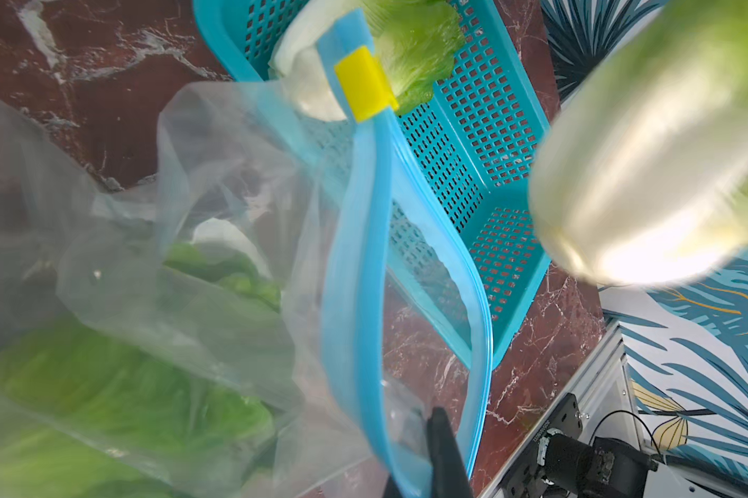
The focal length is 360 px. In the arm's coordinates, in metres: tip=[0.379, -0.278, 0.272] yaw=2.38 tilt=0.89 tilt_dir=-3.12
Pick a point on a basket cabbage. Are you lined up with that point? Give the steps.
Basket cabbage: pixel (401, 5)
Going straight down, the gripper lands at: (217, 318)
Offset right in the picture ≈ 0.107 m
Offset up in the picture ≈ 0.249 m
Picture right, in the arm's axes = (cos(yaw), sin(yaw)) = (cos(2.38), sin(2.38)) = (-0.724, 0.690)
Picture up, in the arm's axes = (-sin(yaw), cos(yaw)) = (-0.690, -0.724)
Move = offset right · picture right + offset up · picture up = 0.107 · (-0.724, 0.690) + 0.249 · (-0.690, -0.724) = (-0.249, -0.106) m
New position = tip + move = (0.379, -0.278) + (-0.249, -0.106) = (0.130, -0.384) m
Length of the move = √((-0.249)² + (-0.106)²) = 0.271 m
Lined up (within 0.02 m)? 0.271 ≥ 0.02, so no
